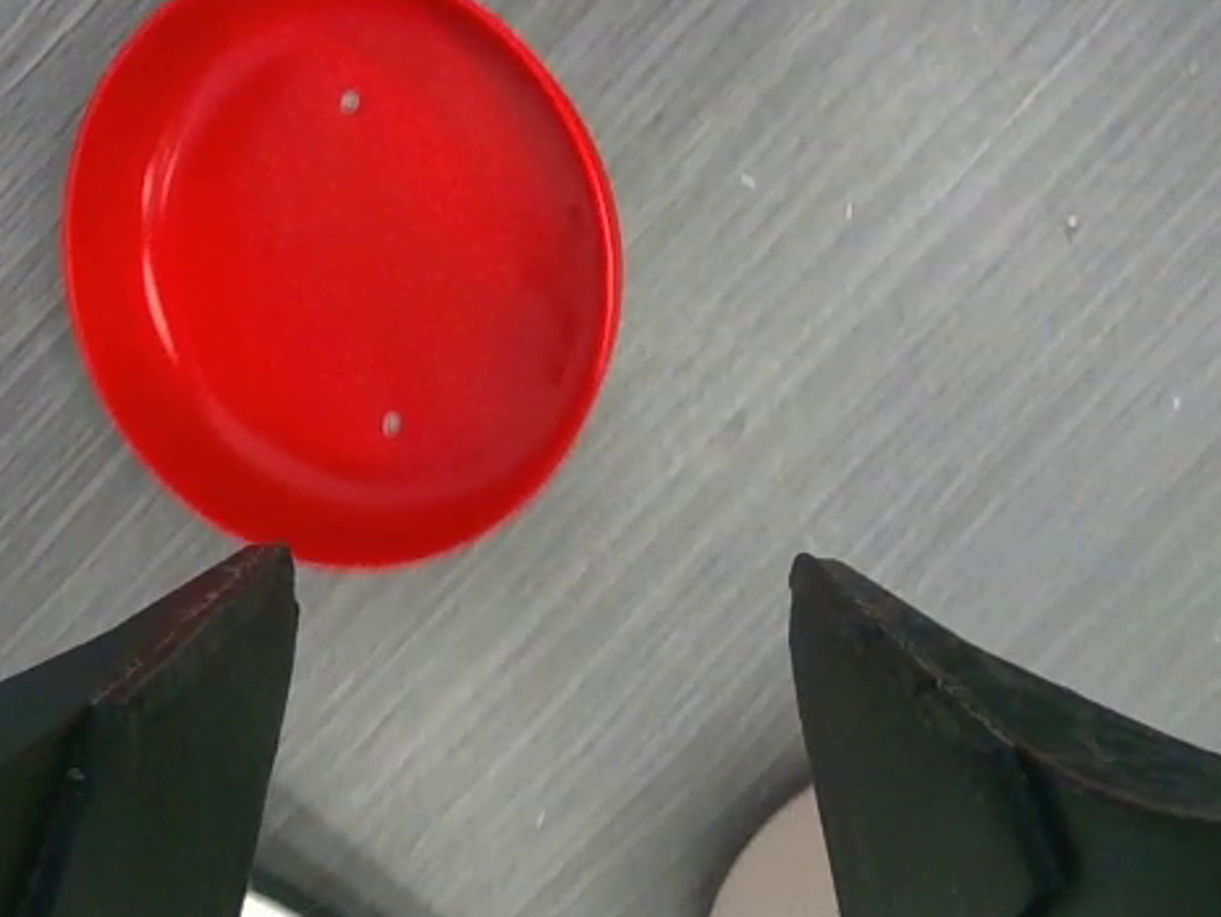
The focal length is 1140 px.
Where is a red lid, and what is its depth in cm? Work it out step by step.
Location: (347, 221)
Edges: (75, 165), (609, 351)
Size in the image = √((609 − 75)² + (351 − 165)²) = 565 px
Real size ≈ 10.9 cm
Depth = focal length × real size ÷ size in the image = 1140 × 10.9 ÷ 565 = 22.0 cm
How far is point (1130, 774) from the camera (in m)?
0.08
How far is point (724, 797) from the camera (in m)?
0.28
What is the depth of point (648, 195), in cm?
24.9
